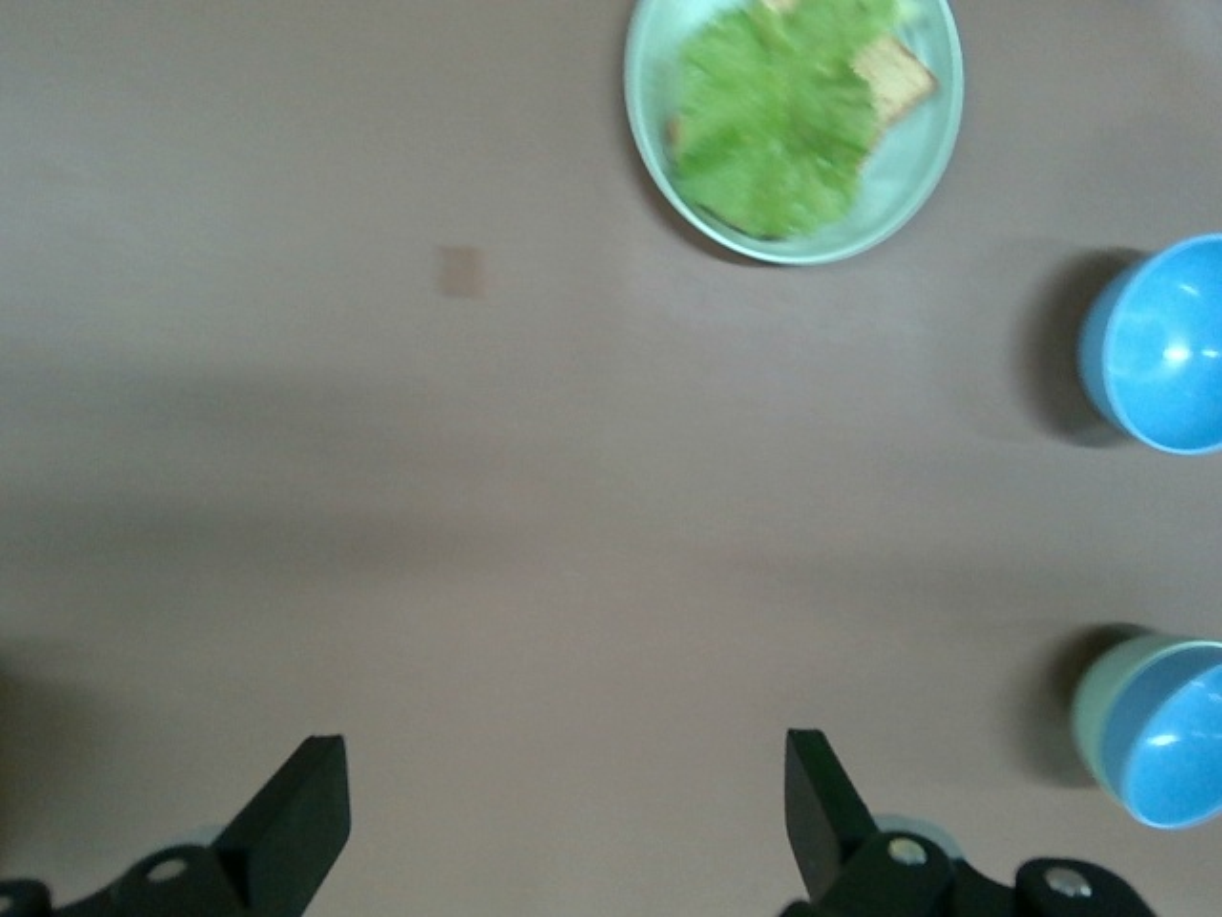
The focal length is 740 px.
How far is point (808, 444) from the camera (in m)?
0.488
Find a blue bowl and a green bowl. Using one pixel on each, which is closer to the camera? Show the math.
Blue bowl: pixel (1159, 753), depth ~ 50.8 cm
Green bowl: pixel (905, 167), depth ~ 44.6 cm
Depths: 44.6 < 50.8
Closer to the camera: green bowl
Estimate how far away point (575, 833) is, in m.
0.521
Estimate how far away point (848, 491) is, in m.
0.498
